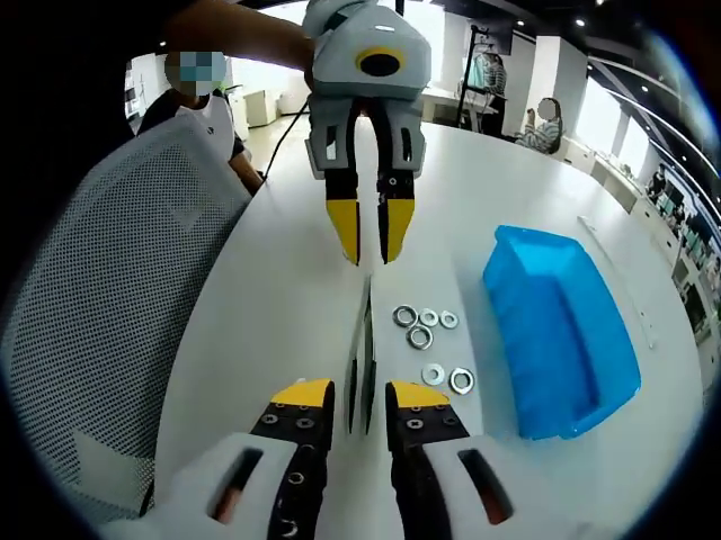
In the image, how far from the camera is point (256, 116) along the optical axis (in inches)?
119.38

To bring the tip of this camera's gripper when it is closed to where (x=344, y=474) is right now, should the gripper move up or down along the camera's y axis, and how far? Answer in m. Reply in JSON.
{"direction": "down", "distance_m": 0.053}

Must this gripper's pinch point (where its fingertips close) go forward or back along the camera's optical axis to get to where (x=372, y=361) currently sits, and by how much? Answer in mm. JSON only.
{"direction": "forward", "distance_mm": 25}

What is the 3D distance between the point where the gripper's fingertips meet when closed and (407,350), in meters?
0.042

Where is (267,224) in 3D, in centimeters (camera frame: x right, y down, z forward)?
(-10.4, -5.6, 24.3)

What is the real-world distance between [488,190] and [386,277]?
0.839ft

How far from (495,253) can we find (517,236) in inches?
1.07

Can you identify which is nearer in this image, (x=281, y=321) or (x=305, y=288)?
(x=281, y=321)

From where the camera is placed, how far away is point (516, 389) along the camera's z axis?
0.128 m

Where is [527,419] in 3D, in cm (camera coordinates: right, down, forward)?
(10.8, 9.4, 10.6)

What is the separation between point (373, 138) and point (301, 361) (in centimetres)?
46.8

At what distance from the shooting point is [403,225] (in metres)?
0.162

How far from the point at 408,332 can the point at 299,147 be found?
16.11 inches

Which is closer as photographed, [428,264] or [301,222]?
[428,264]

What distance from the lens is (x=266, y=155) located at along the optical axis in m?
2.229

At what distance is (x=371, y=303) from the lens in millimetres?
182

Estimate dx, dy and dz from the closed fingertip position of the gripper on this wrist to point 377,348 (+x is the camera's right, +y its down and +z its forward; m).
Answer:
(0.007, -0.012, 0.032)

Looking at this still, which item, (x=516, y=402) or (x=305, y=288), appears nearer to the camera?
(x=516, y=402)

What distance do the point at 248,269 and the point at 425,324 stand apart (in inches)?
6.27

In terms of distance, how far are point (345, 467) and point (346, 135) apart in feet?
0.690

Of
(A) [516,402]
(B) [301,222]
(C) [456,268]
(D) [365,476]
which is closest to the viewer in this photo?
(D) [365,476]

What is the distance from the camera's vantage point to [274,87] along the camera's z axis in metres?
3.062

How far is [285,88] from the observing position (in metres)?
3.190

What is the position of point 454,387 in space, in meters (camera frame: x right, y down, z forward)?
(0.061, 0.075, 0.137)

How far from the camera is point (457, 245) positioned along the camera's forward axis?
0.754ft

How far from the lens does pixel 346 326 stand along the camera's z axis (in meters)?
0.167

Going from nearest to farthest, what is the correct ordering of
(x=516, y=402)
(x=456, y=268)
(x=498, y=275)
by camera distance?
(x=516, y=402) → (x=498, y=275) → (x=456, y=268)
